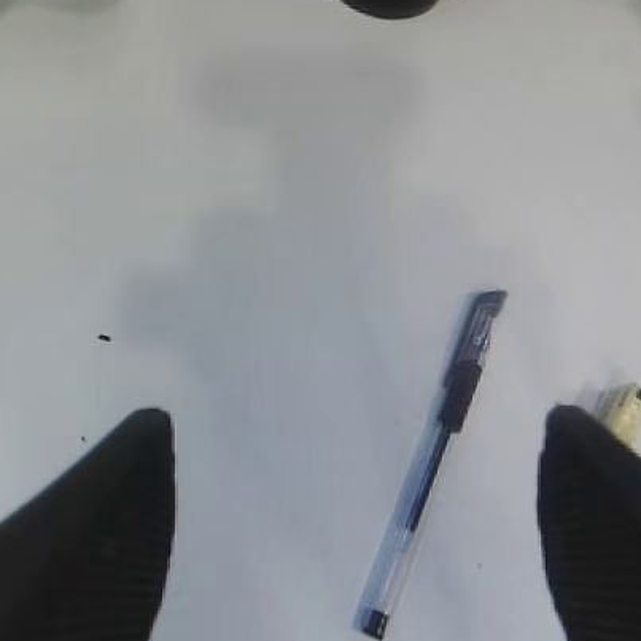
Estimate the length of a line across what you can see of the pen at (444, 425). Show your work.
Actual size ≈ 14.7 cm
Edge pixels: (366, 633), (495, 291)
Size in pixels = √((495 - 366)² + (633 - 291)²) = 366 px
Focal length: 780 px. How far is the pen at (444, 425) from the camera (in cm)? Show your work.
Depth = focal length · actual size / size in pixels = 780 · 14.7 / 366 = 31.3 cm
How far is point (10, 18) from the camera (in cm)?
31.5
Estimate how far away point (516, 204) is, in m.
0.37
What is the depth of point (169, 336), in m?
0.30
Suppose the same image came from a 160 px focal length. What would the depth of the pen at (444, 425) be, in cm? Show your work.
Depth = focal length · actual size / size in pixels = 160 · 14.7 / 366 = 6.4 cm
